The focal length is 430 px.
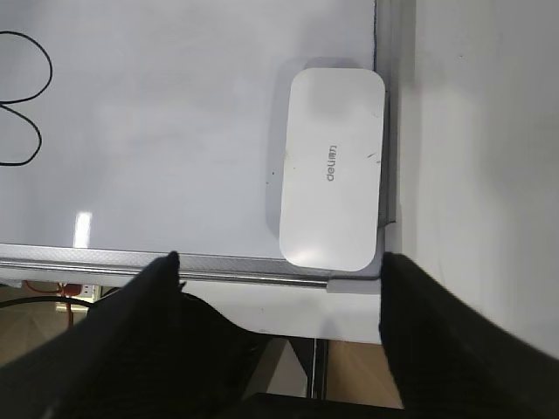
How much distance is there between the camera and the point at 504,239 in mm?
287

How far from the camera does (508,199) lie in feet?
0.95

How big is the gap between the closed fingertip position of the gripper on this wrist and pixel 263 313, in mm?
196

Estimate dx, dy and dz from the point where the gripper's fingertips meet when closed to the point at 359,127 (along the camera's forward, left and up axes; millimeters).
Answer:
(147, -50, 66)

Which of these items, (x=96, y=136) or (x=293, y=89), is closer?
(x=293, y=89)

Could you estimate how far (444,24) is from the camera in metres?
0.30

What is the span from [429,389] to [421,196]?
0.22 metres

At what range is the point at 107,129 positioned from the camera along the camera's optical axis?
0.32 metres

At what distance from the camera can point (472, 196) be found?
29.1cm

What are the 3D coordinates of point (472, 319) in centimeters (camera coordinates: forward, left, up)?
(8.5, -3.8, -2.5)

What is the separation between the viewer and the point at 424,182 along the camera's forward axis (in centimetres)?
29.6

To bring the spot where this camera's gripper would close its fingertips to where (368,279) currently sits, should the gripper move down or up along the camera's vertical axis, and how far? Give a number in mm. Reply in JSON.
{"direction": "down", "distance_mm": 32}

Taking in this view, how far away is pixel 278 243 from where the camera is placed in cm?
30.0

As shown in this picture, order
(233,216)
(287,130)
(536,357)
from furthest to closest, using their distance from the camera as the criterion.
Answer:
(233,216) > (287,130) > (536,357)

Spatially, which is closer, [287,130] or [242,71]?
[287,130]

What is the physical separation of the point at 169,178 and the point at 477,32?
0.24 meters

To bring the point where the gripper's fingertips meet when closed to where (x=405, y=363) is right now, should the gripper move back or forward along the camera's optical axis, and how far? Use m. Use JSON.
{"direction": "back", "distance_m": 0.020}

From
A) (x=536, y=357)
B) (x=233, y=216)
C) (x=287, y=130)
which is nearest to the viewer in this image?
(x=536, y=357)

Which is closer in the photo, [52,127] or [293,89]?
[293,89]

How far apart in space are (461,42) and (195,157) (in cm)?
20.3

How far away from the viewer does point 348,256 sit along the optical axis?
265mm

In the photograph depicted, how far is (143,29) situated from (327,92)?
0.15 meters

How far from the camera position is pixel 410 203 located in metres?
0.30

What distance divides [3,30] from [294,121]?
25.0cm

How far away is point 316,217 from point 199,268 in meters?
0.10

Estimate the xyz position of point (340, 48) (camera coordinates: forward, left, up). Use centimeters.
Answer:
(30.4, -4.1, 10.2)

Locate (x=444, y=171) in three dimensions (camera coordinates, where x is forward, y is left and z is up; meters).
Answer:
(0.294, -0.111, 0.015)
